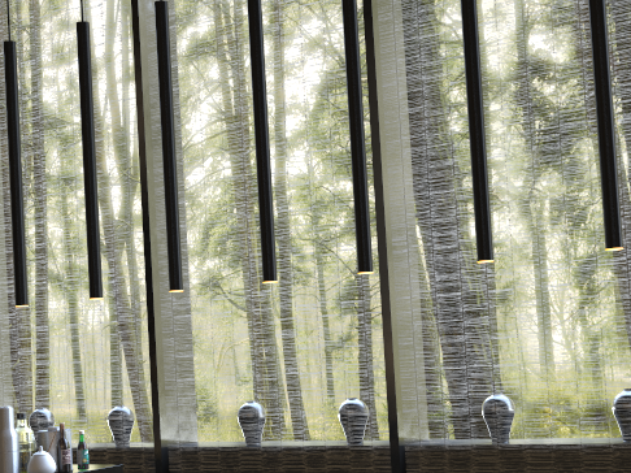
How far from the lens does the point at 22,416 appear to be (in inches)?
221

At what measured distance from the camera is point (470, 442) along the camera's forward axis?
551 centimetres

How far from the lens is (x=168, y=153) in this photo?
4.97 m

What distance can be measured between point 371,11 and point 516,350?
185 centimetres

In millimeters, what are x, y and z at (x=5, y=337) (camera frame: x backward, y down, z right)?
(-7496, 660, -2026)

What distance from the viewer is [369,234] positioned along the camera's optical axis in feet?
14.6

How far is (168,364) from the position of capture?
653cm

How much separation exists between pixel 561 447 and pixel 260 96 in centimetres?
213

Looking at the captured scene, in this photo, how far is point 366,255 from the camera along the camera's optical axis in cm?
445

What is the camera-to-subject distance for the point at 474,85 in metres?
4.25

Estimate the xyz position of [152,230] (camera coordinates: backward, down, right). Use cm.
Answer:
(-654, -3, -93)

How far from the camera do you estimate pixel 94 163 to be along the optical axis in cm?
522

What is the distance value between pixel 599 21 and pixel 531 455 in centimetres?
221

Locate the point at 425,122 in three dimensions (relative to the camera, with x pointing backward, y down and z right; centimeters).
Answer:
(-573, -56, 54)

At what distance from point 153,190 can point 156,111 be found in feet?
1.54

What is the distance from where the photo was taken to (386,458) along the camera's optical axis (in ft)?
18.8
